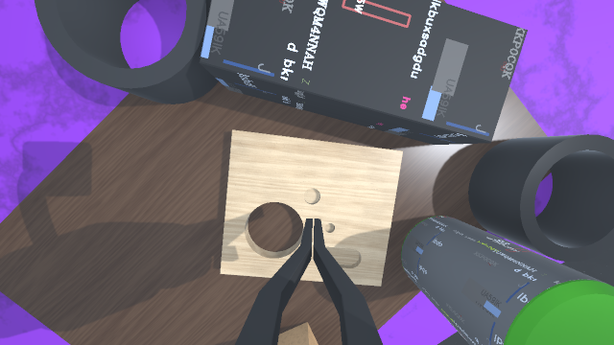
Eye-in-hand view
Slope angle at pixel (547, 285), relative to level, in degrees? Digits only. 88
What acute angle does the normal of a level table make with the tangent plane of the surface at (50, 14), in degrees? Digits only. 90
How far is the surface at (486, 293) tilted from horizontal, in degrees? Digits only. 90
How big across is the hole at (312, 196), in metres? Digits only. 0.015
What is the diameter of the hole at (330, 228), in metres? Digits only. 0.009
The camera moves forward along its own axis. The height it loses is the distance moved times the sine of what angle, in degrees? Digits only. 83
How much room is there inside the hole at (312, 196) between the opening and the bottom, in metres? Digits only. 0.004
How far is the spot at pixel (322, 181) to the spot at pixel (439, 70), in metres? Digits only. 0.113
